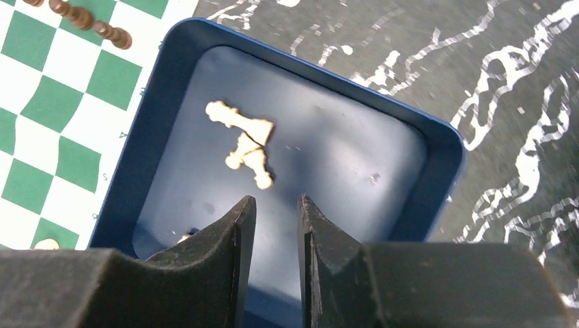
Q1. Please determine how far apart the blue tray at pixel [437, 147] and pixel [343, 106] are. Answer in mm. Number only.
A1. 71

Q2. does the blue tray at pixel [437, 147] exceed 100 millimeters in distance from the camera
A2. yes

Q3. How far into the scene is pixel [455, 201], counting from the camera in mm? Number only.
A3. 219

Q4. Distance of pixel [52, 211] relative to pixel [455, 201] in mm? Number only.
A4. 318

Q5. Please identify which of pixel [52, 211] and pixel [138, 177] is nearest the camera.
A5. pixel [138, 177]

